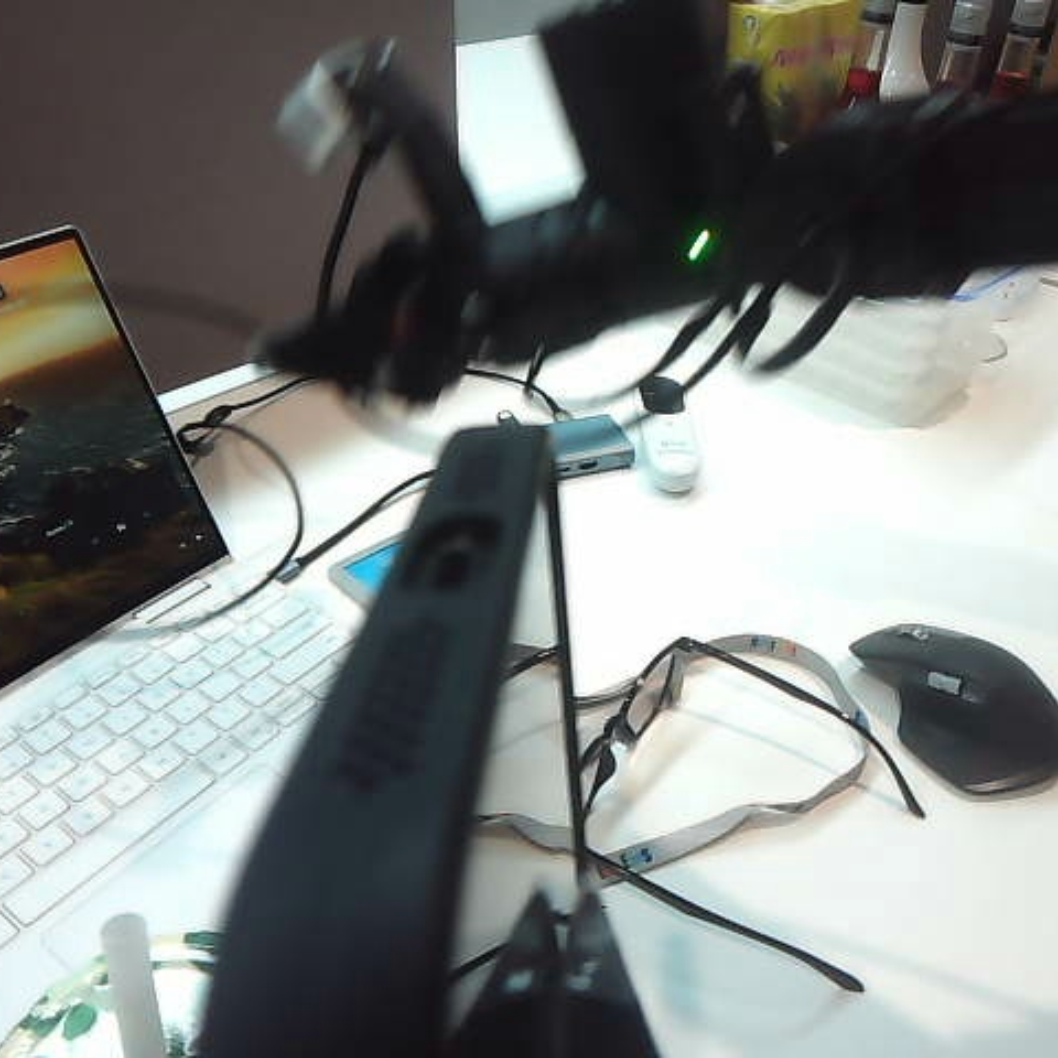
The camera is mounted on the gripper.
Let's figure out how wide the black mouse is. 0.075 meters
